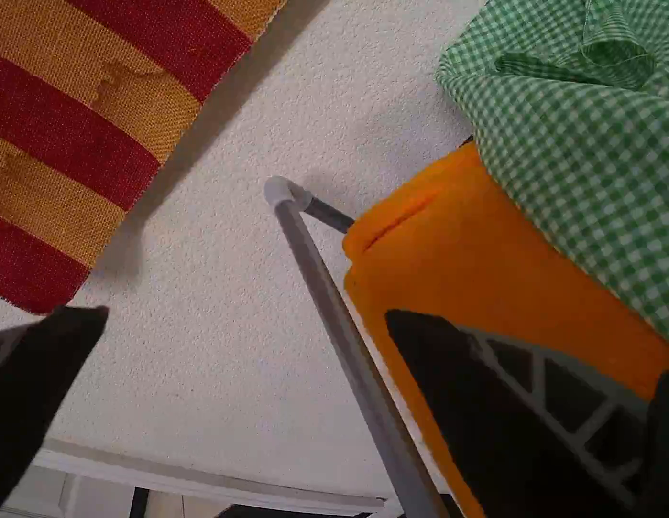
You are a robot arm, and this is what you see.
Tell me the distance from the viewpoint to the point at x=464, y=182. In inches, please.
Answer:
9.0
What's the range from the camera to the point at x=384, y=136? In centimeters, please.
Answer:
34.8
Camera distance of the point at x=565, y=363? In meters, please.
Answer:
0.088
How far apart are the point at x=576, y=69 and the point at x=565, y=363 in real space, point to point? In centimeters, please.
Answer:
16.0
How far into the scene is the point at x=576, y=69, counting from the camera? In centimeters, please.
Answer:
19.7
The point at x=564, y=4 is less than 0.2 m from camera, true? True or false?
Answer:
false
